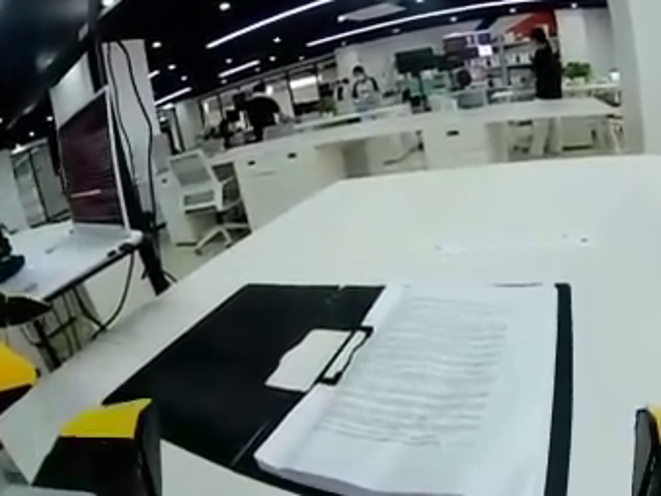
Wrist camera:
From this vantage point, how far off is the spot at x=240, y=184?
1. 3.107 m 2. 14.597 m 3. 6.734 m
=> 1. 3.107 m
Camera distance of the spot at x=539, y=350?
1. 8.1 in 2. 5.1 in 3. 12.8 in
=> 3. 12.8 in
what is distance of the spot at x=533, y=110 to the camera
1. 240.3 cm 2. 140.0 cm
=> 1. 240.3 cm
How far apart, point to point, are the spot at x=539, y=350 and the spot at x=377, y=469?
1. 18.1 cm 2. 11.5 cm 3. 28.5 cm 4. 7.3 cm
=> 1. 18.1 cm
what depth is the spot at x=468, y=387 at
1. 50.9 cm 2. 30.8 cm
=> 2. 30.8 cm
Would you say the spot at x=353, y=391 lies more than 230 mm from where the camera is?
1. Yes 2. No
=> 1. Yes
